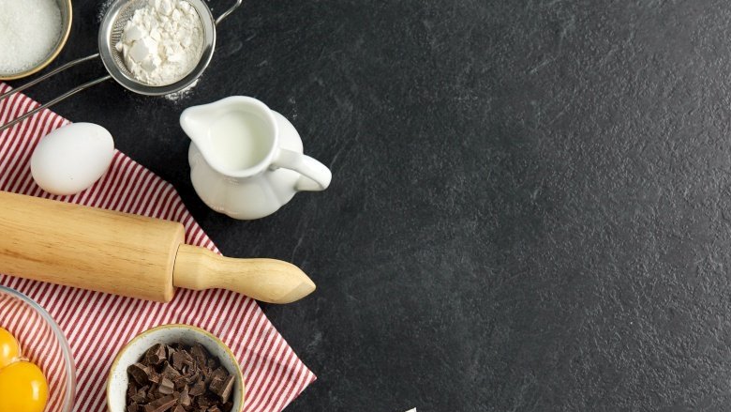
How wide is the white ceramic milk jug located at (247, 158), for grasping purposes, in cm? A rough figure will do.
The white ceramic milk jug located at (247, 158): about 10 centimetres.
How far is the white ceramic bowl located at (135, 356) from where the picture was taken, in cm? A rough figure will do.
Looks like 66 centimetres.
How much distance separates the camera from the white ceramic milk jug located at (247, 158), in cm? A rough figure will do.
62 centimetres.
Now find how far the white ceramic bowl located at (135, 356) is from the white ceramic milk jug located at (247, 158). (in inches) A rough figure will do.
Around 6 inches, point to point.
